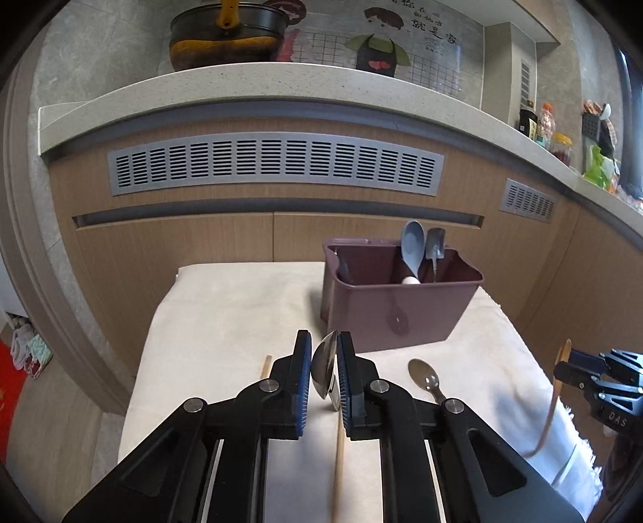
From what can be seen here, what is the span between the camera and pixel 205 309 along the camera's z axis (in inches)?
12.27

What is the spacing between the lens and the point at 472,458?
0.04 meters

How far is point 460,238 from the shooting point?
46.7cm

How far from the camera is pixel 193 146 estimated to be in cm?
29.9

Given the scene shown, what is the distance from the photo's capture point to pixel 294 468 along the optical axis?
16.0cm

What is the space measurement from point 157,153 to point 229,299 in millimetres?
259

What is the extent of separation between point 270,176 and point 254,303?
0.19 m

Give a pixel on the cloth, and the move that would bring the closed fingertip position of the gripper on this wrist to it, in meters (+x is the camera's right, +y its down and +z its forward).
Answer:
(225,306), offset (-0.133, 0.013, 0.191)

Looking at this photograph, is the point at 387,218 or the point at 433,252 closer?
the point at 433,252

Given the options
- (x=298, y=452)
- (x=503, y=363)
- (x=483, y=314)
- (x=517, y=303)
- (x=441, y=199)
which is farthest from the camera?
(x=517, y=303)

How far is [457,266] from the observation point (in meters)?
0.29

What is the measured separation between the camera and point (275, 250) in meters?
0.42

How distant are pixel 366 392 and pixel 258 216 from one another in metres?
0.36

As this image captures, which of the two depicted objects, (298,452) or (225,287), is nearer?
(298,452)

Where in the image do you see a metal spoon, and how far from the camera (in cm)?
(324,369), 11.5 cm

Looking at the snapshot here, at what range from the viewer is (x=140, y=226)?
347 millimetres

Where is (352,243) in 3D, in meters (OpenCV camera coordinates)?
(0.034, -0.032, 0.282)

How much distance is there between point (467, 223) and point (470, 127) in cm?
21.3

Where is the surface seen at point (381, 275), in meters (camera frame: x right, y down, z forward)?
(0.073, 0.004, 0.303)
